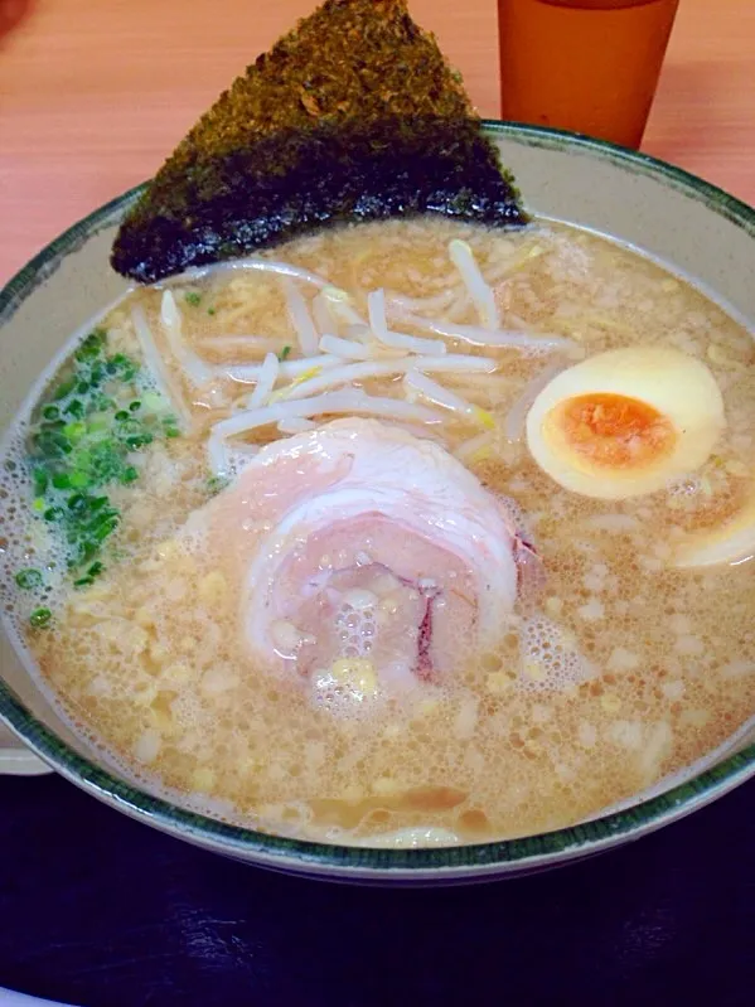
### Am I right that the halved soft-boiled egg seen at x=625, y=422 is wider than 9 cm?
No.

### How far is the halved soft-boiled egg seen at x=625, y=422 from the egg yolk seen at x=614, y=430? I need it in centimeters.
Approximately 0.4 cm.

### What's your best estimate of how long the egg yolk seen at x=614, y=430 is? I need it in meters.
Approximately 0.034 m.

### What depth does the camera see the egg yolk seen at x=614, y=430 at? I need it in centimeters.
Approximately 38.7 cm.

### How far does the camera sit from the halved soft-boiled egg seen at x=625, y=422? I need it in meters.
Approximately 0.388 m.

